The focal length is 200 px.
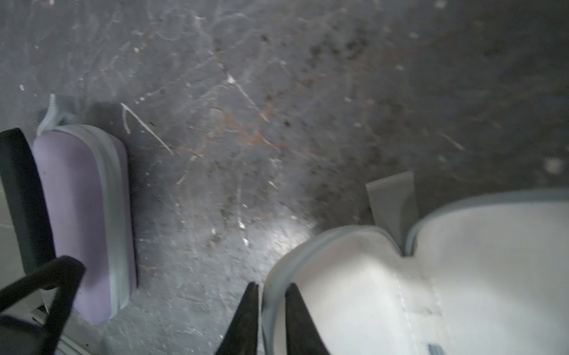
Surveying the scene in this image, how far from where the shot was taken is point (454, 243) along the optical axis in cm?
9.7

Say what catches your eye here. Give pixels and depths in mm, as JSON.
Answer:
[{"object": "cream sleeve", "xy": [476, 261], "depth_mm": 95}]

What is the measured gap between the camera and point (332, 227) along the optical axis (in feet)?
0.398

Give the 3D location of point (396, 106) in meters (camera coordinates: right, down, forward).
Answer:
(0.060, -0.033, 0.098)

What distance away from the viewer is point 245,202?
5.63 inches

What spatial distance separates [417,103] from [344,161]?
4.2 centimetres

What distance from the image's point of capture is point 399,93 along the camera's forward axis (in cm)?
9.6

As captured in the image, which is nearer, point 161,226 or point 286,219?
point 286,219

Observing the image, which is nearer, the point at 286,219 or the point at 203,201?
the point at 286,219

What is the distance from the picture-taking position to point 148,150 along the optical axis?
172 mm

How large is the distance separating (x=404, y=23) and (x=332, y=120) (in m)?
0.050

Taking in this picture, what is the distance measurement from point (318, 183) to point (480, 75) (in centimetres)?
8.3

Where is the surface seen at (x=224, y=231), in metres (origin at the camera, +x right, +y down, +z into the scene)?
(-0.039, 0.039, 0.156)

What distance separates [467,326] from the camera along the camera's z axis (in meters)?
0.100

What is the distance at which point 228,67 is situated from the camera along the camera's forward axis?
0.423 feet

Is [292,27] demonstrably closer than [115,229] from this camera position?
Yes

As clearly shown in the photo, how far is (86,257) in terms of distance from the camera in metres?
0.165

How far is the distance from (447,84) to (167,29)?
0.173m
